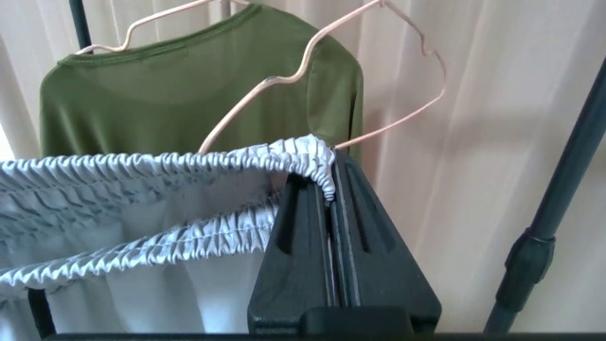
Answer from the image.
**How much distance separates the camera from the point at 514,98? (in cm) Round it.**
About 45 cm

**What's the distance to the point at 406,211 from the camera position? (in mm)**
About 601 mm

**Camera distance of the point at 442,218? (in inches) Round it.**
About 23 in

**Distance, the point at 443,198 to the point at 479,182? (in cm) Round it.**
About 7 cm

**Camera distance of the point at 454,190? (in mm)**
About 551 mm

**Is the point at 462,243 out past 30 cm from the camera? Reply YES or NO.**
YES

